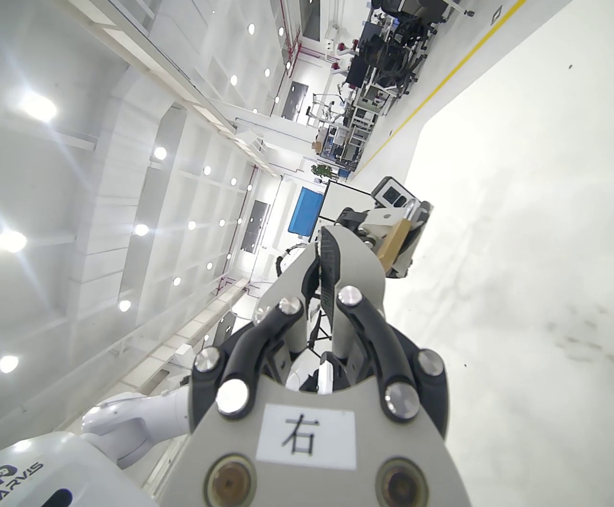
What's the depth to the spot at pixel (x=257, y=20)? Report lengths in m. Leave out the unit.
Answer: 4.30
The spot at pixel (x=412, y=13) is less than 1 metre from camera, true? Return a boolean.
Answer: False
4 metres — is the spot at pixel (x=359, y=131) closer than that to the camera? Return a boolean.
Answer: False
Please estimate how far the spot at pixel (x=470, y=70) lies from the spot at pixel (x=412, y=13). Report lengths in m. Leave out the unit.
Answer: 2.07
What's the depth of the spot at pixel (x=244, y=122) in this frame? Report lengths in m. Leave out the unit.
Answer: 4.95
